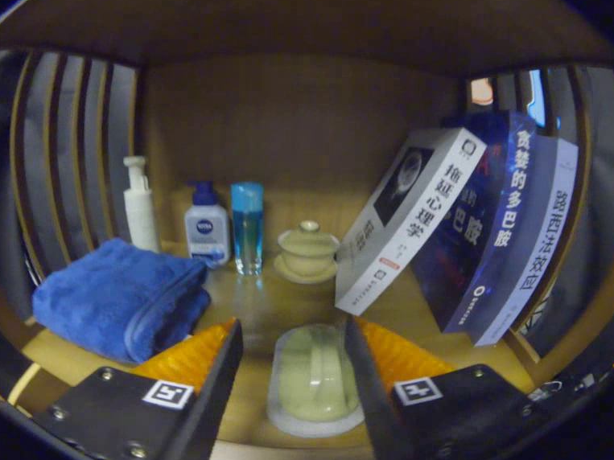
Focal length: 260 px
1. I want to know how far the folded blue towel @ [121, 297] is from the camera.
Options: 85.1 cm | 8.7 cm | 18.5 cm | 39.7 cm
18.5 cm
2. Tell me the distance from the viewpoint to the wooden countertop @ [258, 301].
Options: 14.8 cm | 61.7 cm | 30.2 cm | 125.8 cm
30.2 cm
3. Tell me if the spot at pixel [232, 154] is farther away than the white pump bottle @ [140, 205].
Options: Yes | No
Yes
